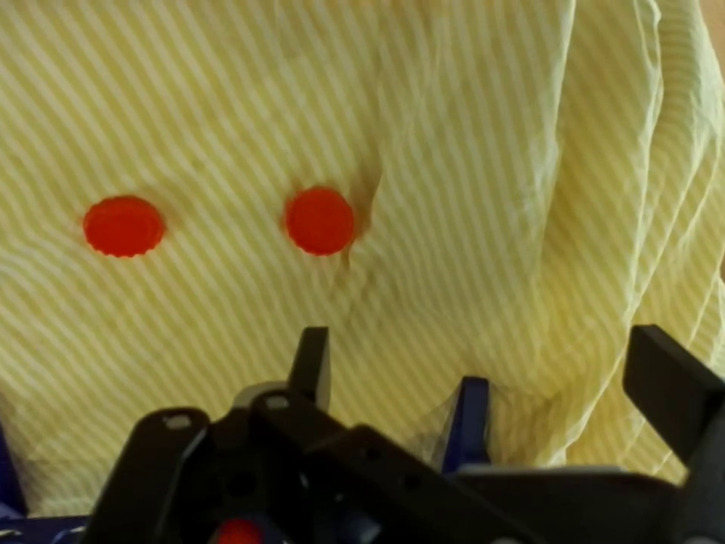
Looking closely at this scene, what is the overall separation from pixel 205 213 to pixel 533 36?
0.154m

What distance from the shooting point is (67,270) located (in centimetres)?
25.4

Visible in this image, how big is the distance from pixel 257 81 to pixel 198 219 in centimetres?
6.6

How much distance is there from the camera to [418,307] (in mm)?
276

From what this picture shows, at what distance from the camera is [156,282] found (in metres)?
0.262

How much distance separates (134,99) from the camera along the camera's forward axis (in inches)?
8.76

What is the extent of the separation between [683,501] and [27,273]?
0.264 meters

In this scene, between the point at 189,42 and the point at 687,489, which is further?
the point at 189,42

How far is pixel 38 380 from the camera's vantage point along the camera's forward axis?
11.05 inches

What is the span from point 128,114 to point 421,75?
0.118 metres

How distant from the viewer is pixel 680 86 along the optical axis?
0.932 ft

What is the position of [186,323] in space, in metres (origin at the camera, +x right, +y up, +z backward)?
(-0.086, -0.025, -0.273)

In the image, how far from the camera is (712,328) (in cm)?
33.7

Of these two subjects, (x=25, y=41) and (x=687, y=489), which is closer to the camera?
(x=687, y=489)

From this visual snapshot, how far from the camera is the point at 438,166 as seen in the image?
0.772 ft

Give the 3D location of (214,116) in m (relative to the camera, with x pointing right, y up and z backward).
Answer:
(-0.060, 0.063, -0.228)

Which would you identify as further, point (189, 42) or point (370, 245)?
point (370, 245)

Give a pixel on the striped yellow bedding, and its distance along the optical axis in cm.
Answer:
[435,112], 22.6 cm
